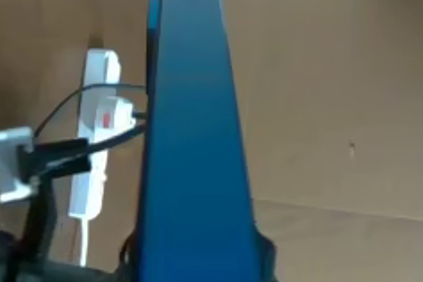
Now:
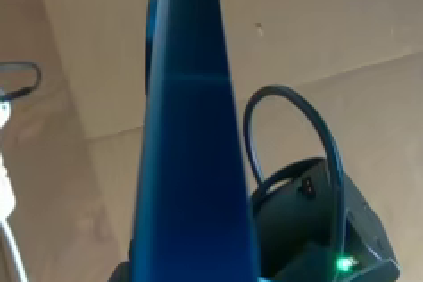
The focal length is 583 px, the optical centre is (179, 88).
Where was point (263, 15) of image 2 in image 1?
[360, 138]
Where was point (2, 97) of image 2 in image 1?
[133, 113]
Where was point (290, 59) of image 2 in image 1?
[369, 188]
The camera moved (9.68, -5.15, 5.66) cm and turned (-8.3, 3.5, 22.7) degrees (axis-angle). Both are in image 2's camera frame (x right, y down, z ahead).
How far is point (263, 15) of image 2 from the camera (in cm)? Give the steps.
In image 1: (360, 138)
Lens distortion: small
Without the rotation = (360, 138) rotated by (8.3, -3.5, -22.7) degrees = (312, -11)
Disparity in x = 312 - 263 = 49 px
Pixels from centre = 312 - 179 = 133 px
Depth = (focal length · move right - pixels from centre · move ahead) / disparity = (583 · 9.68 - 133 · 5.66) / 49 = (5643.44 - 752.78) / 49 = 4890.66 / 49 = 99.8 cm
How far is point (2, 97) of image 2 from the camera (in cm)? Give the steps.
In image 1: (133, 113)
Lens distortion: small
Without the rotation = (133, 113) rotated by (8.3, -3.5, -22.7) degrees = (94, 53)
Disparity in x = 94 - 2 = 92 px
Pixels from centre = 94 - 179 = -85 px
Depth = (focal length · move right - pixels from centre · move ahead) / disparity = (583 · 9.68 - (-85) · 5.66) / 92 = (5643.44 - (-481.1)) / 92 = 6124.54 / 92 = 66.6 cm
